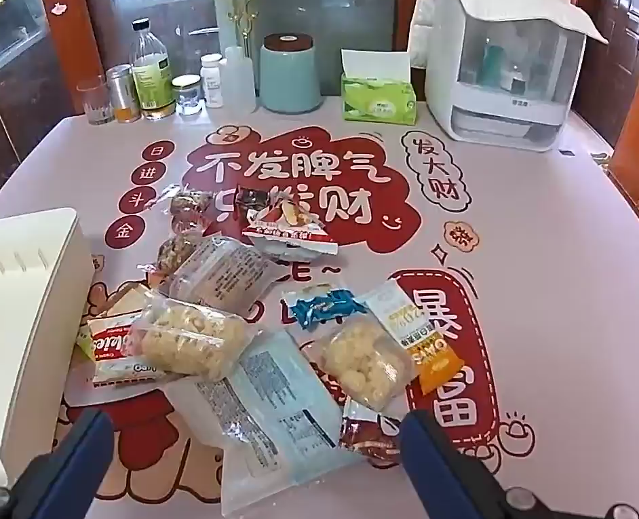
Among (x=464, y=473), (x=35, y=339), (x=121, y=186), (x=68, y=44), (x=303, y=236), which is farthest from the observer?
(x=68, y=44)

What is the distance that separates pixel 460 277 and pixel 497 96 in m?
0.347

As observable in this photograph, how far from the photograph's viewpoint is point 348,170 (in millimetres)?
607

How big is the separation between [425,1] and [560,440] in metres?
0.690

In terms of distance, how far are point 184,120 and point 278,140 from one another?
0.201 m

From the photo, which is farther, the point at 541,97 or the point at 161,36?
the point at 161,36

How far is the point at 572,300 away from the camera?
456 millimetres

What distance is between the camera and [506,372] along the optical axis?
385 mm

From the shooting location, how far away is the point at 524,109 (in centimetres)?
61.9

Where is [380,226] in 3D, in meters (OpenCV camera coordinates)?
(0.078, -0.043, 0.525)

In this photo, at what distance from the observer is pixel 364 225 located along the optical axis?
0.524 m

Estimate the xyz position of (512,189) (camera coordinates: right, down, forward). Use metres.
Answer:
(0.310, -0.115, 0.607)

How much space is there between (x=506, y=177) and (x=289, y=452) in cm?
55.5

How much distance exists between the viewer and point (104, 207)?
53.5cm

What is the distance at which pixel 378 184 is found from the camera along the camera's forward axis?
0.586 metres

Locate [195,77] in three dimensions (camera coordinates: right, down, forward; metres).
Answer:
(-0.223, -0.354, 0.712)

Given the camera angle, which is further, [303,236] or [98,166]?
[98,166]

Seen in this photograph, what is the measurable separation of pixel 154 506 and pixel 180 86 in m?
0.694

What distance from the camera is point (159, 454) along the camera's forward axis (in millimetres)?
309

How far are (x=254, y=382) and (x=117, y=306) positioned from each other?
0.602 ft

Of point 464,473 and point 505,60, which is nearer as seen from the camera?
point 464,473

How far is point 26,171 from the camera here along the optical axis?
61.4cm

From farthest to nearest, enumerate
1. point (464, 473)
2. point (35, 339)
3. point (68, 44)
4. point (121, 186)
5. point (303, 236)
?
point (68, 44) → point (121, 186) → point (303, 236) → point (35, 339) → point (464, 473)
